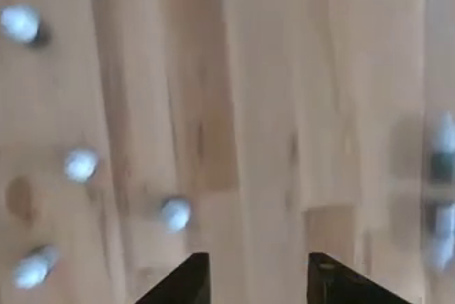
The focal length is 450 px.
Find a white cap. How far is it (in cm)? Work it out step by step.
Position in the image: (18, 18)
Edges: (0, 24), (40, 24)
Span in pixels = 40 - 0 = 40 px
Real span: about 2.4 cm
Distance from the camera = focal length * real span / span in pixels = 450 * 2.4 / 40 = 27.0 cm
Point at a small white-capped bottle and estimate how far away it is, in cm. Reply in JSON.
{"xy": [35, 267], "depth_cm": 27.9}
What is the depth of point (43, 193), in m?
0.309
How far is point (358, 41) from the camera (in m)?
0.311
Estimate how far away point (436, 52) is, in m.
0.316
